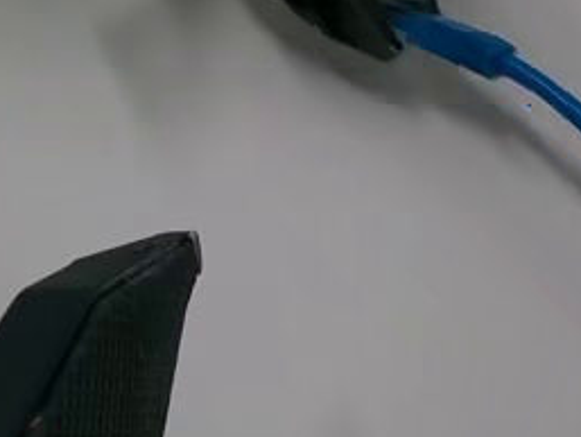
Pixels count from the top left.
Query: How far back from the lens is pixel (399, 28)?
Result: About 0.211 m.
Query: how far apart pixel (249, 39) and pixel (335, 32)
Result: 0.033 m or so.
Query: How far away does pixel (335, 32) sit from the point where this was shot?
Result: Its depth is about 0.223 m.
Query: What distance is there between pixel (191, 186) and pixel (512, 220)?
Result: Somewhere around 0.078 m.
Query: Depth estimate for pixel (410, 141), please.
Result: 0.219 m, roughly.
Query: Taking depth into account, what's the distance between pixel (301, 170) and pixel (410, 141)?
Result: The distance is about 0.028 m.
